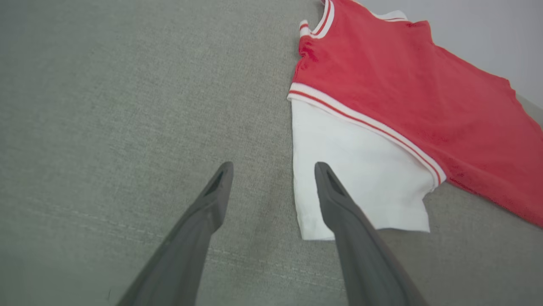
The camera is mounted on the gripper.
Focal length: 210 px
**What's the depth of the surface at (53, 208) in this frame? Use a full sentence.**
The range from the camera to the surface at (53, 208) is 11.7 centimeters.

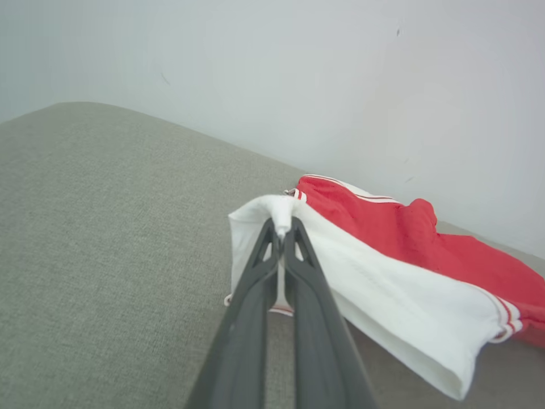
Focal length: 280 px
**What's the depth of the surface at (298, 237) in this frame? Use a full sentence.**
The range from the camera to the surface at (298, 237) is 9.3 centimeters.

